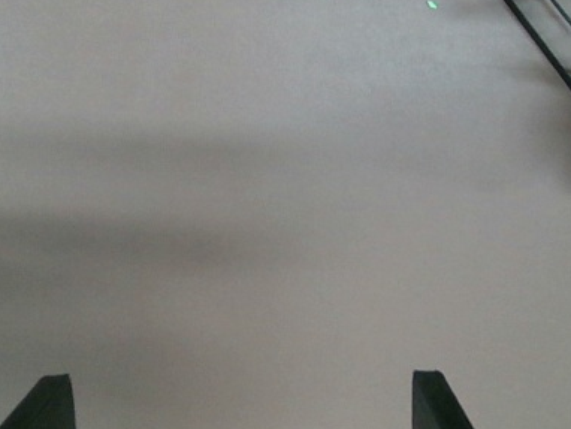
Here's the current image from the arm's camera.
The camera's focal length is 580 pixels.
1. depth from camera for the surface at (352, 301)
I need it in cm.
55.4 cm
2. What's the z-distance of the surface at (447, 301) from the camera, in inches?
21.8 in
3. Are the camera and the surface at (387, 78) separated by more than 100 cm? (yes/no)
no
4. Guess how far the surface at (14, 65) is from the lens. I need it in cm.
50.7 cm
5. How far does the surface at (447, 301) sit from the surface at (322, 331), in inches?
4.8 in
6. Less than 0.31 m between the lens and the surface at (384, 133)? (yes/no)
no
